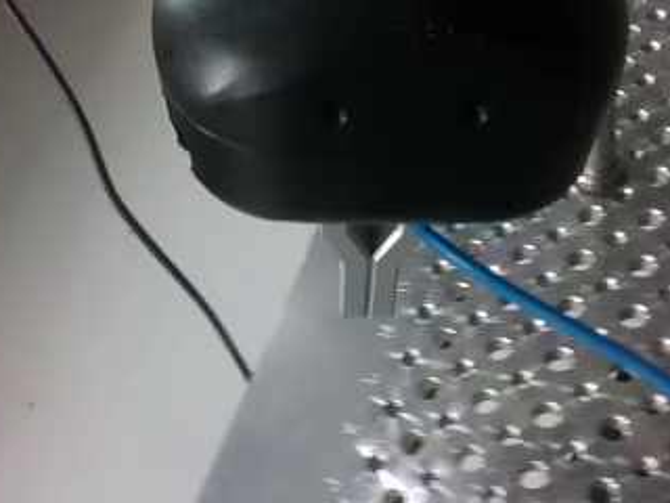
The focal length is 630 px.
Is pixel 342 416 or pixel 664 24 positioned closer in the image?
pixel 342 416

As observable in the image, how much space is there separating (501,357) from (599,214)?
0.224 ft

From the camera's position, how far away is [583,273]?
23.3cm

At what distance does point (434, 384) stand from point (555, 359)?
4.2 cm

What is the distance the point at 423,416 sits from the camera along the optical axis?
0.732 feet

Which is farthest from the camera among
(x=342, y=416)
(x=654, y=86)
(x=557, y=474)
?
(x=654, y=86)

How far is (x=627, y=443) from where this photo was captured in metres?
0.196

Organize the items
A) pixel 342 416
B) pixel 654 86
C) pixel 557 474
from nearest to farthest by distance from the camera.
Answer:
pixel 557 474
pixel 342 416
pixel 654 86

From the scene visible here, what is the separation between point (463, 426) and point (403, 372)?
0.100ft

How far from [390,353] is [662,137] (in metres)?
0.136

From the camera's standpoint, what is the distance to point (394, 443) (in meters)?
0.221

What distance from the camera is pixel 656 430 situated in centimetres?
19.6

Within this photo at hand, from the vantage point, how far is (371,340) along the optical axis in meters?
0.247

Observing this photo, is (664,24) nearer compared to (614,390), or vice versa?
(614,390)

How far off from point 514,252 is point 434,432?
7.7 cm

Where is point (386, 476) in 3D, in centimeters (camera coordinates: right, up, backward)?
(1.7, -7.7, -21.5)

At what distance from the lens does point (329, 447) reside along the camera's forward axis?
22.8 centimetres

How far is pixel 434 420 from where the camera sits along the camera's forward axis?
22.1 centimetres

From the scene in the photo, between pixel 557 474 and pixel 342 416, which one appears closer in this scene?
pixel 557 474

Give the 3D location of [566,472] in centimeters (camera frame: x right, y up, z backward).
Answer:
(7.2, -6.8, -19.7)

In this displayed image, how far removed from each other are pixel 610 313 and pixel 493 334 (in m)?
0.040

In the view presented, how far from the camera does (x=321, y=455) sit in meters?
0.227

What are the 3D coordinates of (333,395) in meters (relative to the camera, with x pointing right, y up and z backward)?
(0.000, -0.054, -0.239)
